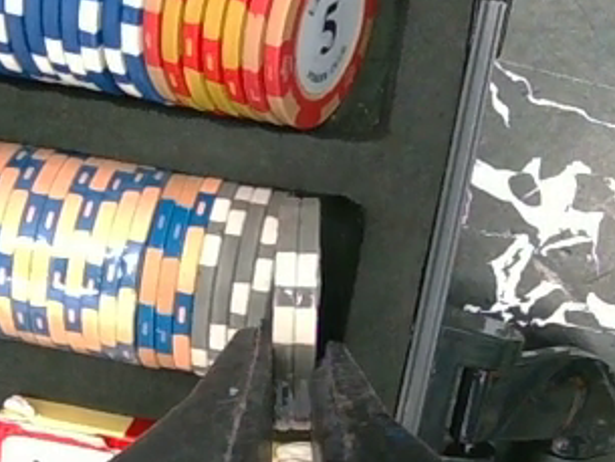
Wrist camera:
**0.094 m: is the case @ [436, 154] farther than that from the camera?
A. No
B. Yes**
B. Yes

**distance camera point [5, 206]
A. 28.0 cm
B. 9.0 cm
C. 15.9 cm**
C. 15.9 cm

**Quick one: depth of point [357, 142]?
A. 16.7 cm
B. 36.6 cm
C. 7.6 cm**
A. 16.7 cm

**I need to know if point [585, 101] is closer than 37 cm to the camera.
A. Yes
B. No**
A. Yes

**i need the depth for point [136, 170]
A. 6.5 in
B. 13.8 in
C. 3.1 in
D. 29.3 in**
A. 6.5 in

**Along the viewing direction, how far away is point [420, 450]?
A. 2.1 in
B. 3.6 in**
B. 3.6 in

